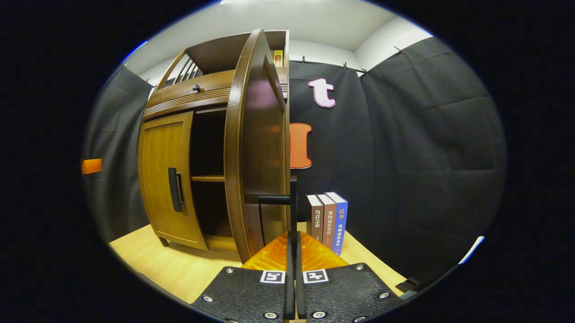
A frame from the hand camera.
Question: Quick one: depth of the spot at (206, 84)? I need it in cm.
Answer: 34.8 cm

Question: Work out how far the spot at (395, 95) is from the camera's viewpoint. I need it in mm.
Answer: 712 mm

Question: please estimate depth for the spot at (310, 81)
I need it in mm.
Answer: 943 mm

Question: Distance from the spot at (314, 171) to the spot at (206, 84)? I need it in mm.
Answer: 817 mm

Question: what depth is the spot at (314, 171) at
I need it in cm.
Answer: 93.4 cm

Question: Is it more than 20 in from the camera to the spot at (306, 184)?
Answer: yes

